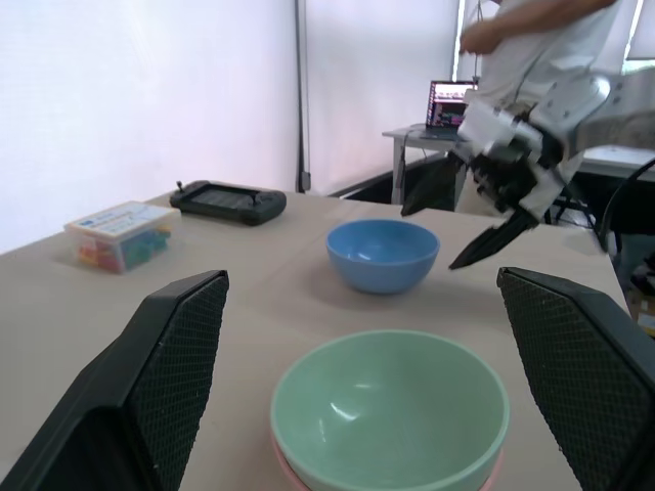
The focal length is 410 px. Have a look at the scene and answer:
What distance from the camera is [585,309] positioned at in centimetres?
7.1

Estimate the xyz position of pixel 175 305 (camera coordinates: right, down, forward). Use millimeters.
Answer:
(-28, 11, 74)

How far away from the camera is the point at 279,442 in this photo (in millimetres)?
209

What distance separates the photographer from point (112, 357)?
62 mm

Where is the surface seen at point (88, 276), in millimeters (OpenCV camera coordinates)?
(-314, 39, 525)

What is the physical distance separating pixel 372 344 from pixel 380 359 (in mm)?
13

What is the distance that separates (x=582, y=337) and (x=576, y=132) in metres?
0.35

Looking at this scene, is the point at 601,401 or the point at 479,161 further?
the point at 479,161

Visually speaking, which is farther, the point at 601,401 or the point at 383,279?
the point at 383,279

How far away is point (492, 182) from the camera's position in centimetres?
35.6

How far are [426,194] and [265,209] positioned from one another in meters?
0.33

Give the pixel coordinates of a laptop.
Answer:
(450,103)

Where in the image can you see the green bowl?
(390, 410)

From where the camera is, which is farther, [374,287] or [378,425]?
[374,287]

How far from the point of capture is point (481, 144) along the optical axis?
34.4cm

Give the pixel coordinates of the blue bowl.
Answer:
(382, 254)

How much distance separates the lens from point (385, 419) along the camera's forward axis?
29.0 centimetres

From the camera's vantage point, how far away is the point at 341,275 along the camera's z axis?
463 millimetres

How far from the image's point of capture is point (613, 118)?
0.34 metres

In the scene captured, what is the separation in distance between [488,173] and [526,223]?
0.199ft

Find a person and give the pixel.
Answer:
[532,30]
